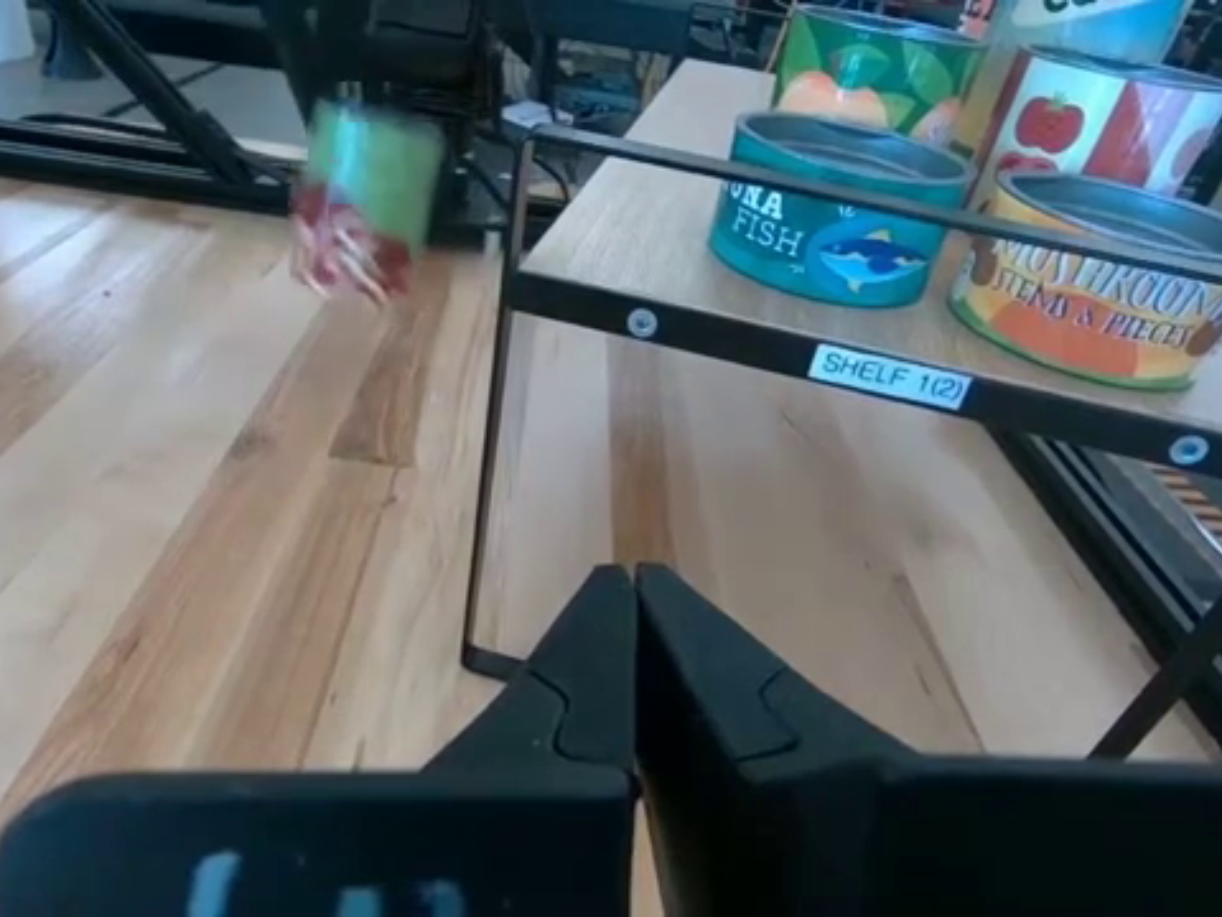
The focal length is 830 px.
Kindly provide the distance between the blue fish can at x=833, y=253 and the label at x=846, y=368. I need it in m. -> I get 0.032 m.
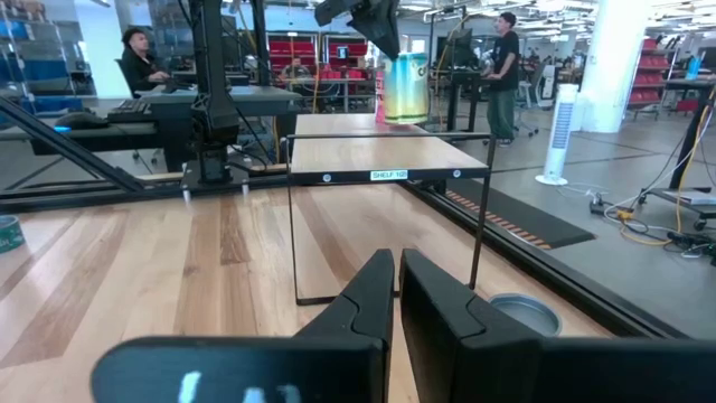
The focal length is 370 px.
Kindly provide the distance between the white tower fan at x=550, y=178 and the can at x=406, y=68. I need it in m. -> I get 3.146 m.
